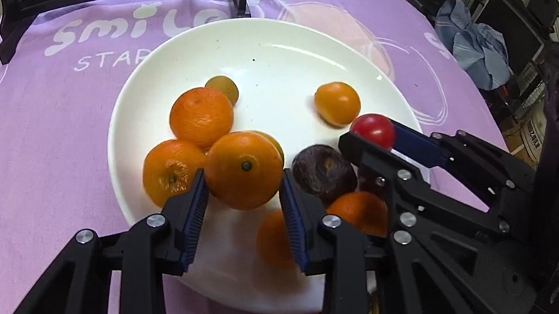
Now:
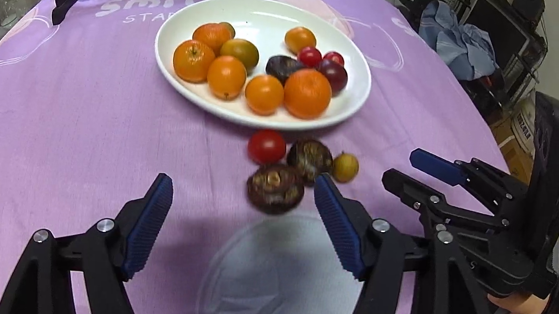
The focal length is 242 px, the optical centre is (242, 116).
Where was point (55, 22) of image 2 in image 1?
[4, 60]
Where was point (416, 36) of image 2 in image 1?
[450, 57]
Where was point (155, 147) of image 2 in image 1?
hidden
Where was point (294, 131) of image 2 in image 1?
hidden
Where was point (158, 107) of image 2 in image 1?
hidden
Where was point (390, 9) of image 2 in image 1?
[420, 19]
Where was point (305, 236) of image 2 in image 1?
out of view
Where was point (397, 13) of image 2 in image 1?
[426, 23]
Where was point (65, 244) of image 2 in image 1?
on the gripper
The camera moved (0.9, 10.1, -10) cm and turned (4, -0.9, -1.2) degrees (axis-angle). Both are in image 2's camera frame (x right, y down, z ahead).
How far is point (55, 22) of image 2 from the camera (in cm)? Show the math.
Same point in image 1: (4, 60)
Lens distortion: too large to triangulate
Depth ~ 31.5 cm
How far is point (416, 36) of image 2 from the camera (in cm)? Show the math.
Same point in image 1: (450, 57)
Lens distortion: too large to triangulate
Depth ~ 42.9 cm
